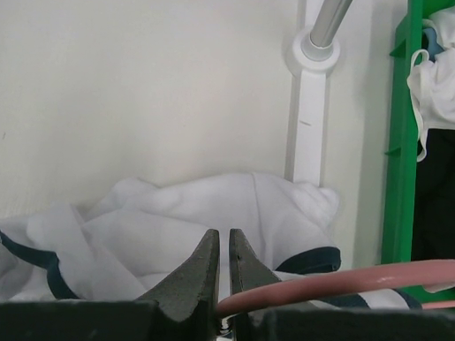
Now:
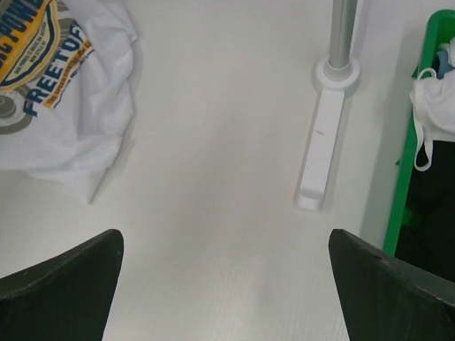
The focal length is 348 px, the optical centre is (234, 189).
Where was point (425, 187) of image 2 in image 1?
[422, 180]
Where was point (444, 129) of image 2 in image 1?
[445, 118]
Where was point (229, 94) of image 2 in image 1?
[188, 78]
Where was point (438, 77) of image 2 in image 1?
[431, 59]
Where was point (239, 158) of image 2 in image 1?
[214, 159]
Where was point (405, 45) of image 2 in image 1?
[376, 18]
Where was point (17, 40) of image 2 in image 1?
out of view
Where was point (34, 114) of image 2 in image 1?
out of view
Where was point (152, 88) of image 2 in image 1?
[83, 72]
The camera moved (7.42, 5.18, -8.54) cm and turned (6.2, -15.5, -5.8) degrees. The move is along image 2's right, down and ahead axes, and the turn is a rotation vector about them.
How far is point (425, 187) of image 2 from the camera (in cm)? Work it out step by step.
Match in image 1: (422, 180)
Lens distortion: small
Corrected for the turn = (422, 180) rotated by (-6.2, 15.5, 5.8) degrees = (568, 249)
Disparity in x = 568 - 425 = 143 px
Pixels from centre = 568 - 234 = 334 px
Depth = (focal length * move right - pixels from centre * move ahead) / disparity = (348 * 7.42 - 334 * (-8.54)) / 143 = (2582.16 - (-2852.36)) / 143 = 5434.52 / 143 = 38.0 cm
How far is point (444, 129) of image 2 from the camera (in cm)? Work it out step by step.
Match in image 1: (445, 118)
Lens distortion: small
Corrected for the turn = (445, 118) rotated by (-6.2, 15.5, 5.8) degrees = (605, 176)
Disparity in x = 605 - 444 = 161 px
Pixels from centre = 605 - 234 = 371 px
Depth = (focal length * move right - pixels from centre * move ahead) / disparity = (348 * 7.42 - 371 * (-8.54)) / 161 = (2582.16 - (-3168.34)) / 161 = 5750.5 / 161 = 35.7 cm
